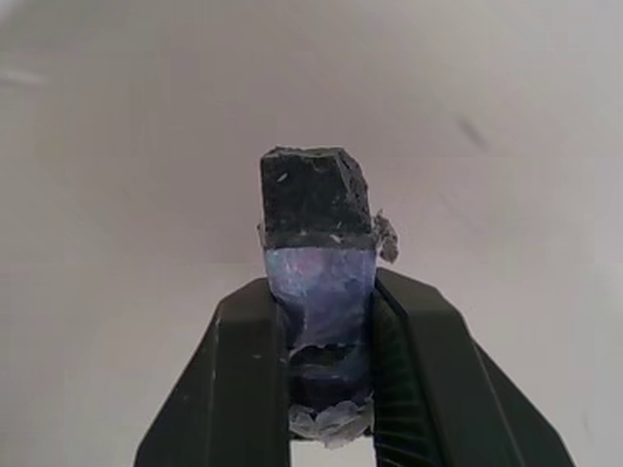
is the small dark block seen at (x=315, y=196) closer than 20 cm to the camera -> yes
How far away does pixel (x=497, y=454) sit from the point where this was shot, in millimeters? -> 63 mm
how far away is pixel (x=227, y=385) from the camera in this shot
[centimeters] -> 7 cm
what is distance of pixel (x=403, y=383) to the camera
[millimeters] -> 73 mm
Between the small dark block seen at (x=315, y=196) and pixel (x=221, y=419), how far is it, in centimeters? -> 3 cm
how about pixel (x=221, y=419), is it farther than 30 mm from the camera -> yes
